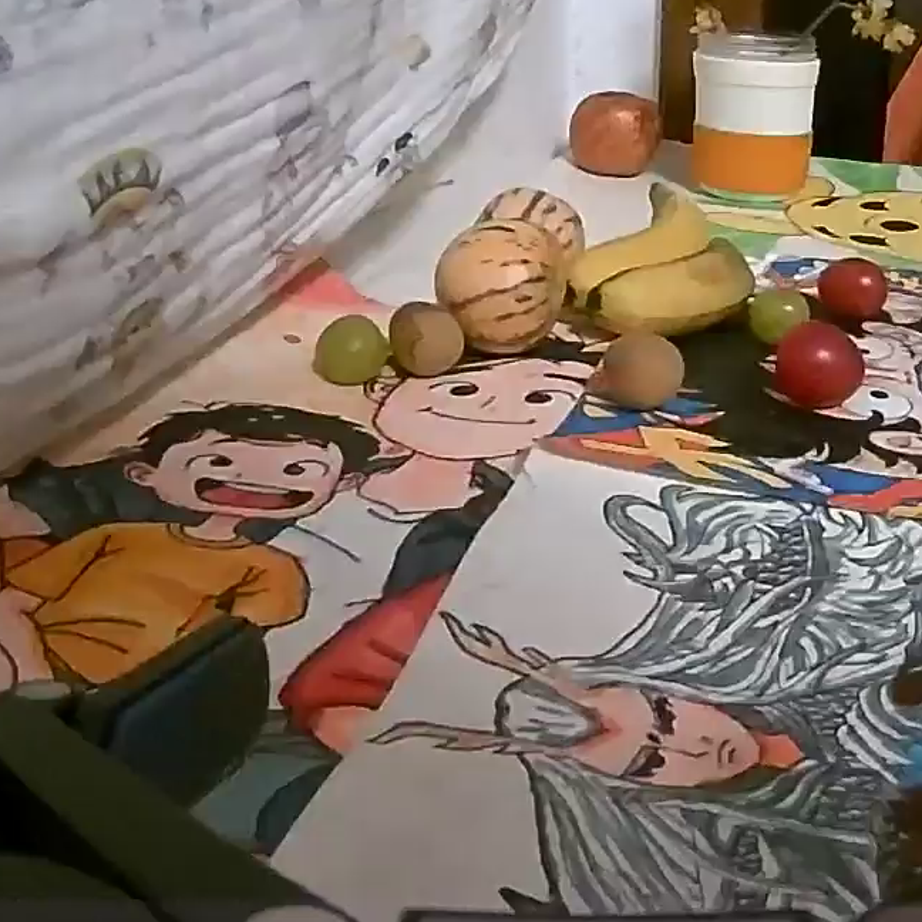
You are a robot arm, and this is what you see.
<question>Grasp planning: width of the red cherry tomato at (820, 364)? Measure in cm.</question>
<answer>3</answer>
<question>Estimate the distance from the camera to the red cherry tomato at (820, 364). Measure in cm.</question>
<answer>37</answer>
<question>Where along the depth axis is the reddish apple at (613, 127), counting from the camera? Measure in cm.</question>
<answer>71</answer>
